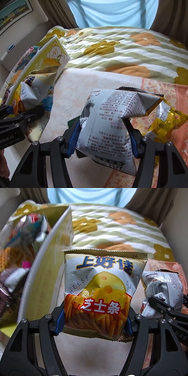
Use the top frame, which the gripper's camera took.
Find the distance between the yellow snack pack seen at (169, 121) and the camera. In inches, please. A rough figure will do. Maybe 4 inches.
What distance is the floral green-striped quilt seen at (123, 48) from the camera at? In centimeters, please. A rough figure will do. It's 57 centimeters away.
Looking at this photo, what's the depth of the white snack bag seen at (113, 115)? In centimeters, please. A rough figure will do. Estimated at 8 centimeters.
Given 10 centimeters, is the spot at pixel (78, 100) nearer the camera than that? No
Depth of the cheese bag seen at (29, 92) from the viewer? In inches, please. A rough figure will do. It's 4 inches away.
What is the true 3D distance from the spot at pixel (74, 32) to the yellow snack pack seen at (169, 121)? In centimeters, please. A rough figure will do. Just about 132 centimeters.
